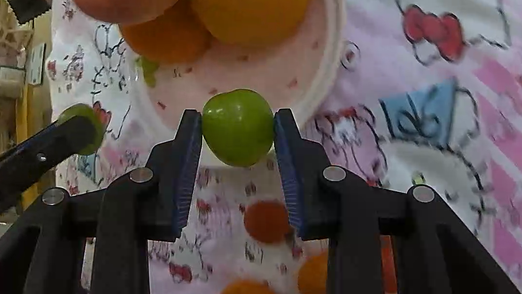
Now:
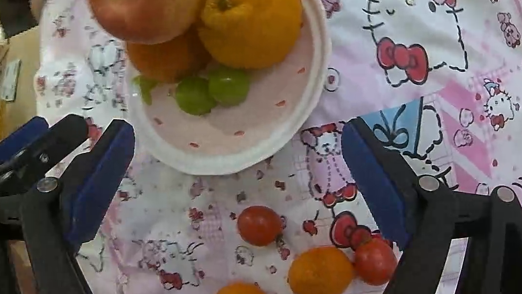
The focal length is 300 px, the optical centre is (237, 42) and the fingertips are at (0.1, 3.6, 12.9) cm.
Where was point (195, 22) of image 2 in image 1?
out of view
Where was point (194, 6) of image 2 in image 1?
out of view
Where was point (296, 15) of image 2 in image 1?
out of view
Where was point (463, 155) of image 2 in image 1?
[501, 150]
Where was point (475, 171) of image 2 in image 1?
[513, 170]
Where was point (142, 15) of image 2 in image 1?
out of view
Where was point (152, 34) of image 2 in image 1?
[134, 11]
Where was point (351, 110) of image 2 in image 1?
[373, 92]
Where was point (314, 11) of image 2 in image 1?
out of view
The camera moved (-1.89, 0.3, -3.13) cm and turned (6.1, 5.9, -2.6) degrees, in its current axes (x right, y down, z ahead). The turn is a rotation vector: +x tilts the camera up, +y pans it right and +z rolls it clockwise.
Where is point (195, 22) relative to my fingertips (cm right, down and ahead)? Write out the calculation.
Match in image 1: out of view, so can't triangulate
Depth ≈ 20.4 cm
Right of the camera = (x - centre x) * depth / focal length = (195 - 237) * 20.4 / 300 = -2.9 cm
Down from the camera = (y - centre y) * depth / focal length = (22 - 42) * 20.4 / 300 = -1.4 cm
Offset = (right, down, depth) - fingertips = (-2.9, -1.4, 20.4) - (0.1, 3.6, 12.9) = (-3.0, -5.0, 7.5) cm
Is that point where the fingertips would close? no
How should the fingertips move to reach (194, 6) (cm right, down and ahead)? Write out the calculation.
Match in image 1: out of view, so can't triangulate
Depth ≈ 17.6 cm
Right of the camera = (x - centre x) * depth / focal length = (194 - 237) * 17.6 / 300 = -2.5 cm
Down from the camera = (y - centre y) * depth / focal length = (6 - 42) * 17.6 / 300 = -2.1 cm
Offset = (right, down, depth) - fingertips = (-2.5, -2.1, 17.6) - (0.1, 3.6, 12.9) = (-2.6, -5.7, 4.7) cm
Is that point where the fingertips would close? no
